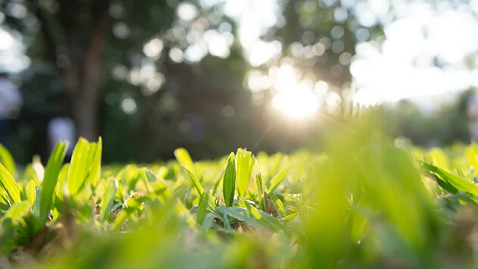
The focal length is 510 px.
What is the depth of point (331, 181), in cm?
29.1
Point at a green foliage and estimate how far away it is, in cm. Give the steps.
Pixel: (229, 181)
Edge pixels: (228, 207), (231, 152)
Size in the image = sqrt((231 - 228)**2 + (207 - 152)**2) = 55 px
Actual size ~ 3.4 cm
Depth = focal length * actual size / size in the image = 510 * 3.4 / 55 = 31.5 cm
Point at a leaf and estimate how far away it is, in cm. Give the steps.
Pixel: (51, 180)
Edge pixels: (38, 227), (61, 142)
Size in the image = sqrt((61 - 38)**2 + (227 - 142)**2) = 88 px
Actual size ~ 5.4 cm
Depth = focal length * actual size / size in the image = 510 * 5.4 / 88 = 31.3 cm
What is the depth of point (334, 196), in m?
0.290
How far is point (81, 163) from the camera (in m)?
0.327
